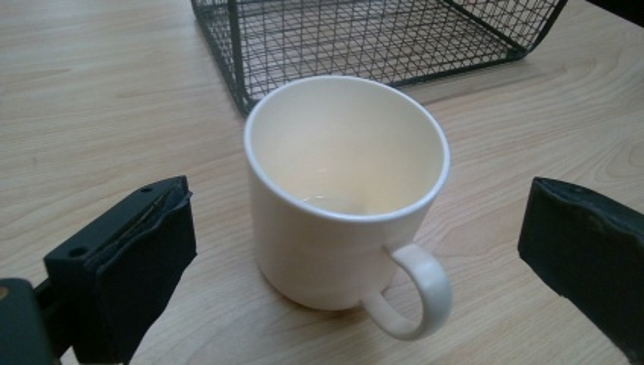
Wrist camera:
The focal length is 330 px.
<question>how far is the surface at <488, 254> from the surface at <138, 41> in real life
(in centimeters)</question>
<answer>37.2</answer>
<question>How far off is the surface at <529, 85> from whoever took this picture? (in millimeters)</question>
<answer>336</answer>
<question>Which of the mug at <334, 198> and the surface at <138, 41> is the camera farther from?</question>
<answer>surface at <138, 41></answer>
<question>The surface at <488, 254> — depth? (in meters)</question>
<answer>0.208</answer>
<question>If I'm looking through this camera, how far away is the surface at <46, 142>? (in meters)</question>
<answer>0.241</answer>
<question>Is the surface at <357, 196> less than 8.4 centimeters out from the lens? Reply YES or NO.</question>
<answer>NO</answer>
